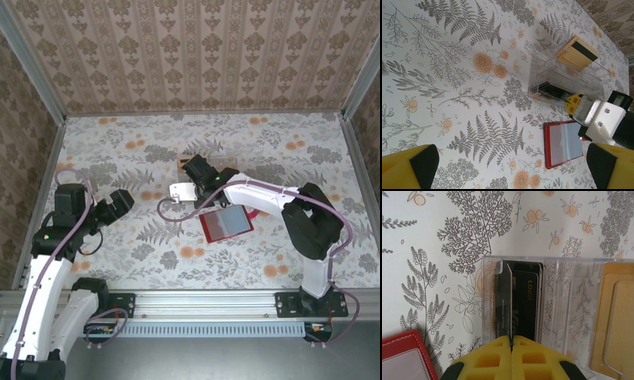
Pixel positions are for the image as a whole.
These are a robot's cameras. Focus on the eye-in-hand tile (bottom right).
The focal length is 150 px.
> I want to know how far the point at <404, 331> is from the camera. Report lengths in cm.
12.4
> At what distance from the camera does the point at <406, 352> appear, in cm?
11.9
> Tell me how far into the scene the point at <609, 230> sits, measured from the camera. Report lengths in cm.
22.5
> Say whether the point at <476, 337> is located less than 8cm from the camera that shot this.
no
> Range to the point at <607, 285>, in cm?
11.8
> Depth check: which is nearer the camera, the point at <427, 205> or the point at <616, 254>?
point at <427, 205>
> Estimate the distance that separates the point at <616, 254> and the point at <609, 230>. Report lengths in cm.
4.3
